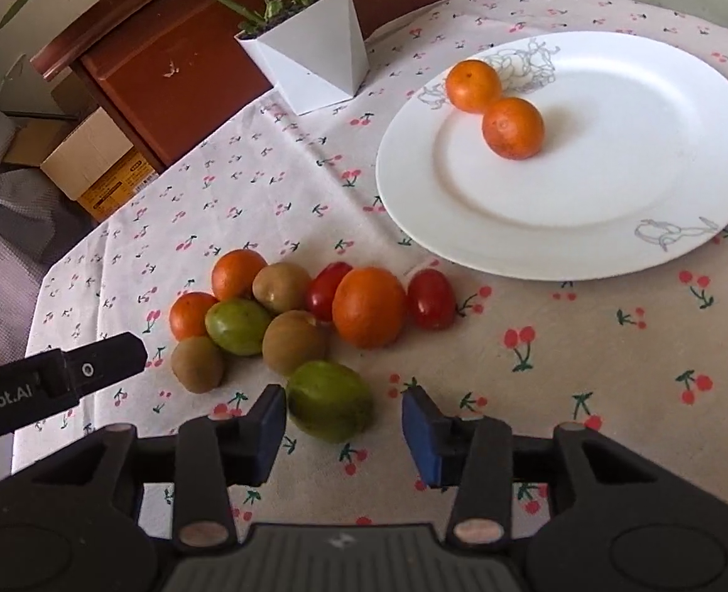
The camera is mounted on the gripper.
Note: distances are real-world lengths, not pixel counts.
the spot at column 671, row 228 → the spot at column 407, row 51 length - 30.4 cm
camera-to-spot at column 147, row 58 distance - 34.9 cm
the spot at column 48, row 298 z distance from camera - 36.9 cm
depth reading for the spot at column 625, row 207 - 17.6 cm
extra camera distance the spot at column 407, row 51 compared to the spot at column 207, row 474 - 30.3 cm
